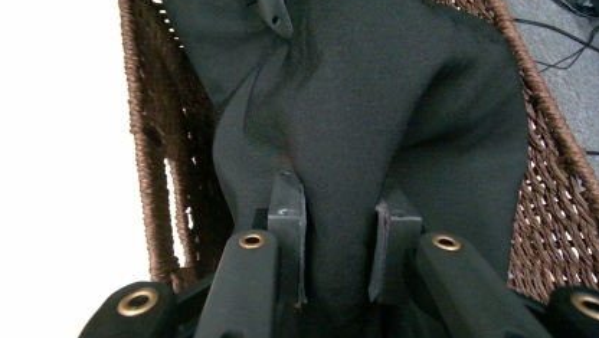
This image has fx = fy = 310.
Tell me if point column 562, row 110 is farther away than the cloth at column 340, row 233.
Yes.
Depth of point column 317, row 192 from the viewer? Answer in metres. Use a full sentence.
Point column 317, row 192 appears at a camera distance of 0.081m.
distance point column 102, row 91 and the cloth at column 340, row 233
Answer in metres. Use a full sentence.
The distance of point column 102, row 91 from the cloth at column 340, row 233 is about 0.343m.
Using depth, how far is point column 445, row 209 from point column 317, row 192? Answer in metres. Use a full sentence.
The 3D distance between point column 445, row 209 and point column 317, row 192 comes to 0.049m.
